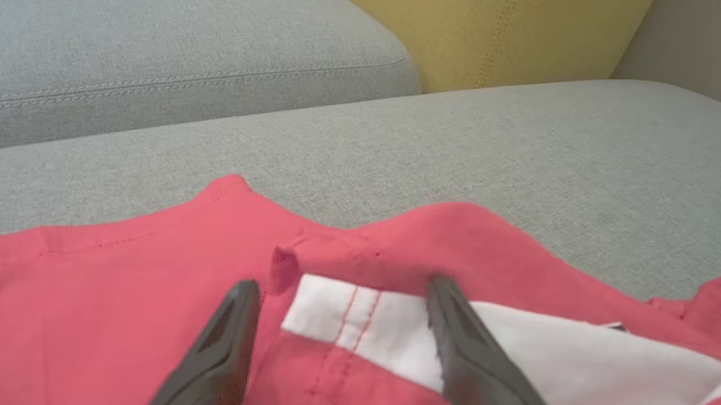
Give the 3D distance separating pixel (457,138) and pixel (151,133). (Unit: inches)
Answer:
7.8 inches.
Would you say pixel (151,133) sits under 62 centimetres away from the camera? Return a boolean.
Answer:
True
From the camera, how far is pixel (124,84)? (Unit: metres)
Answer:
0.389 metres.
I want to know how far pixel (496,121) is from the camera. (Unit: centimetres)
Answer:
33.6 centimetres.
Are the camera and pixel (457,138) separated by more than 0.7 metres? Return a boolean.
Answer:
False
